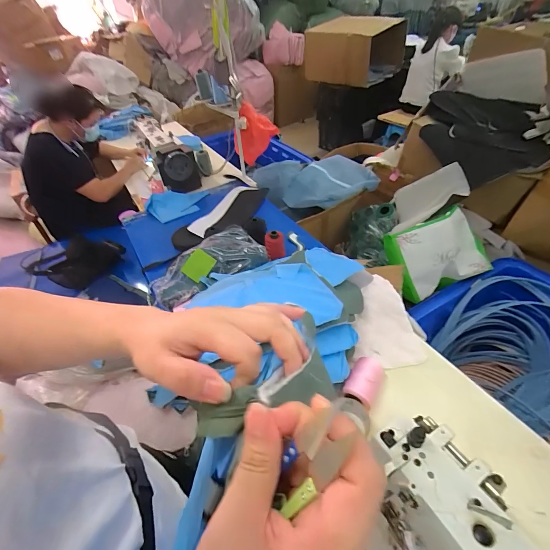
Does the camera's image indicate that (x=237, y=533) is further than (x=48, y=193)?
No

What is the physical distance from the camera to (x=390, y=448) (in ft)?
1.478

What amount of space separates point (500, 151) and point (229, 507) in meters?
1.491

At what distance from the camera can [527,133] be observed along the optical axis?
3.903 feet

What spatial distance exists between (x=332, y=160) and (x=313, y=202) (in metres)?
0.344

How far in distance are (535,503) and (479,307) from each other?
64.4 cm

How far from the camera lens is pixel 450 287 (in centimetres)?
107.5

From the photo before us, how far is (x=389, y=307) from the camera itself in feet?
2.774

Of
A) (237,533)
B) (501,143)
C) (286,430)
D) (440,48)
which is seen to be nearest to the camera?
(237,533)

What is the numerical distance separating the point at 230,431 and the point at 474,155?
57.69 inches

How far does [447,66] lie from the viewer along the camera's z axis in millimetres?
2223

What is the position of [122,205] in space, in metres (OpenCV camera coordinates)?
(-0.694, -0.317, 1.387)

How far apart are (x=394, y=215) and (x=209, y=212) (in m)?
0.742

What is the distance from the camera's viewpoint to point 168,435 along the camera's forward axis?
2.875 feet

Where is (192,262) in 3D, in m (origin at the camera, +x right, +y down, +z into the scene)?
(-0.239, -0.038, 0.891)

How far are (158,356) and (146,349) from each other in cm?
1.8

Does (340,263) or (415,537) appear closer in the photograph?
(415,537)

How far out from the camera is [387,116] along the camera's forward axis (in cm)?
235.3

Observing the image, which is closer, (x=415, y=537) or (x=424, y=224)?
(x=415, y=537)

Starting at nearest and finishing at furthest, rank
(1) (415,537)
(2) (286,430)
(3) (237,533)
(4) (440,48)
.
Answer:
(3) (237,533)
(2) (286,430)
(1) (415,537)
(4) (440,48)

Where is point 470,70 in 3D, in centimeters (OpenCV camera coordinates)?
(85.2, -90.0, 138.4)

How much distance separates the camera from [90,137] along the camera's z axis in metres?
1.321

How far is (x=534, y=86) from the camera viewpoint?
1.376 meters
